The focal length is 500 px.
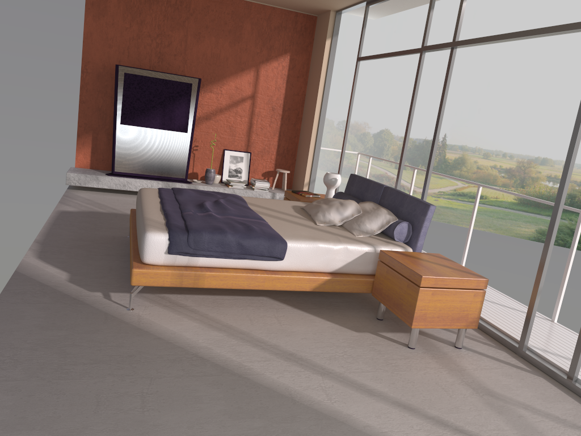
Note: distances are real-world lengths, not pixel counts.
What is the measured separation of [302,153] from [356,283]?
4.60 meters

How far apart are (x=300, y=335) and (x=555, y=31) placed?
9.47 feet

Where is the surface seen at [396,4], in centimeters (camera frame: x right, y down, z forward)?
(142, -286, 674)

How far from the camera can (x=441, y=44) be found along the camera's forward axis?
503cm

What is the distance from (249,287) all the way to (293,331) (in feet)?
1.56

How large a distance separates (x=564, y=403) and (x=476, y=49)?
72.5ft

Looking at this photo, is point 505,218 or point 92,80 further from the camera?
point 505,218

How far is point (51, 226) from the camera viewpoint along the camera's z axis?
531 centimetres

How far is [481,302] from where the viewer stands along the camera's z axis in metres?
3.66

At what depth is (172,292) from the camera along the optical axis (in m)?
4.00

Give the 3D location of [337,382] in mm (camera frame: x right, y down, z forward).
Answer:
(279, 978, 2996)

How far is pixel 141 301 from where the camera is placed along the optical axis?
3.74 m

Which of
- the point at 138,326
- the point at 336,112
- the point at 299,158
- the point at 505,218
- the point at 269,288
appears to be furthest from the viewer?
the point at 336,112

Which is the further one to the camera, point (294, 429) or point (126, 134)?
point (126, 134)

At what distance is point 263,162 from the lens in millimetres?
8498

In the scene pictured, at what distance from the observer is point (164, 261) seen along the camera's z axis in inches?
143

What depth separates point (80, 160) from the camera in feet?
25.0

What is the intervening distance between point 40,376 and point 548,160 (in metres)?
23.2

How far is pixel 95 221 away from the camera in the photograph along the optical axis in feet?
18.9

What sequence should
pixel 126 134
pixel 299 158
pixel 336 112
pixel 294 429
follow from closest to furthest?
pixel 294 429, pixel 126 134, pixel 299 158, pixel 336 112

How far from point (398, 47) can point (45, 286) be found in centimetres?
2268

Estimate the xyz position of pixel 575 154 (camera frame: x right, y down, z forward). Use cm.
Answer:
(196, -44, 347)

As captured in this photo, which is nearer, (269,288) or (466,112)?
(269,288)
